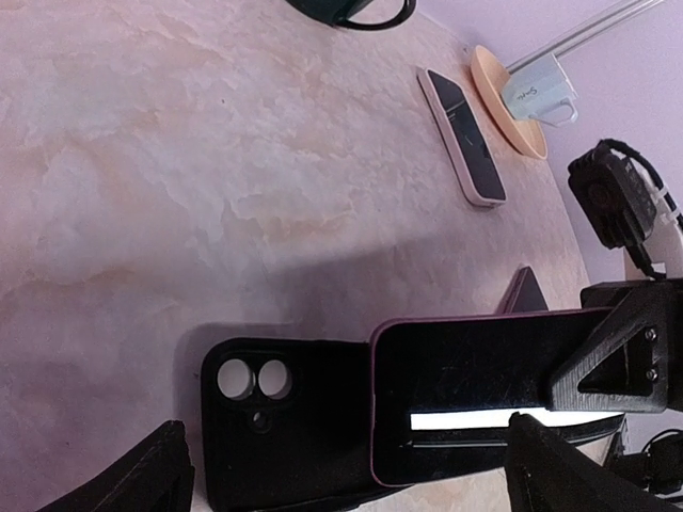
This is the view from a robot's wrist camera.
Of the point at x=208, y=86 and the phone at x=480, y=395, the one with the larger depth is the point at x=208, y=86.
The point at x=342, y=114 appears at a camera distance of 242 millimetres.
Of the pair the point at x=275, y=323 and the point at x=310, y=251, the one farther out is the point at x=310, y=251.
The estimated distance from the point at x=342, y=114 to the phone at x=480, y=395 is 192 millimetres.
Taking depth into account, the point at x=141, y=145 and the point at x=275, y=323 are 99 millimetres apart.
